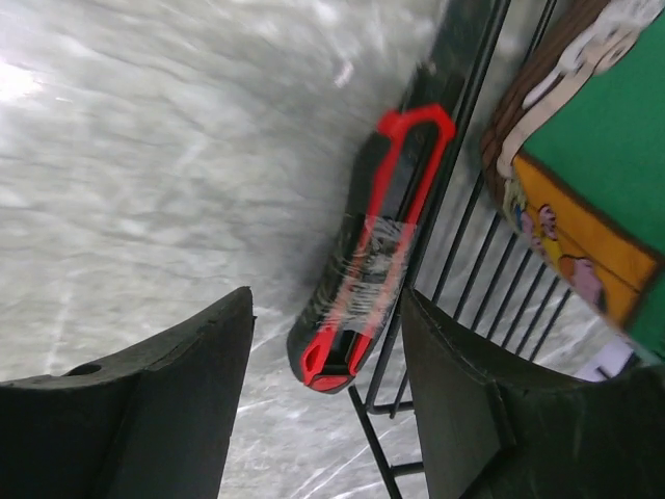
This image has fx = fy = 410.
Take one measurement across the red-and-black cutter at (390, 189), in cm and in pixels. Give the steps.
Real size ≈ 14.7 cm
Opposite edges: (315, 388), (438, 66)
Apparent size = √((438 − 315)² + (388 − 66)²) = 345 px
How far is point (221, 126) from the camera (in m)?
0.14
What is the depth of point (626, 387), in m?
0.04
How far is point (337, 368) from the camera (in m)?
0.19
